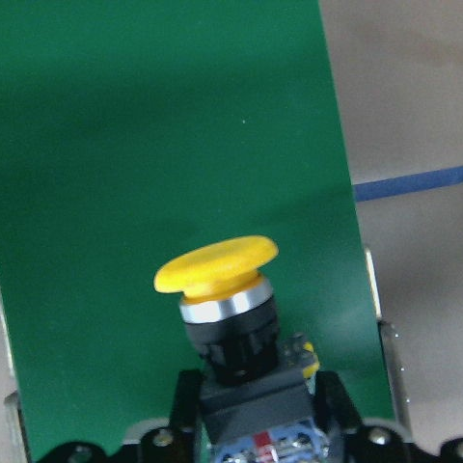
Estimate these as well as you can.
In the photo, the yellow button at 218,270 is found to the left of the gripper.
For the jaws to point directly at the yellow button at 218,270, the camera frame direction is up.
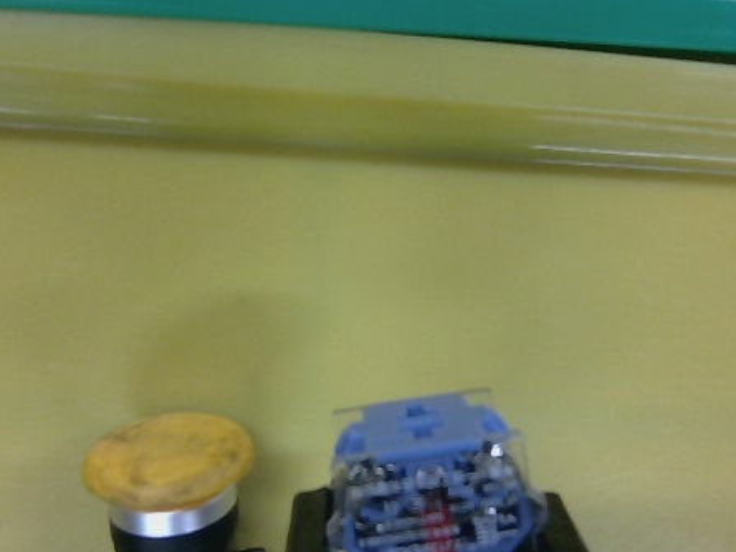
In the photo, the yellow button at 167,461 is found to the left of the gripper.
For the jaws to point directly at the yellow button at 167,461, the camera frame direction is up.
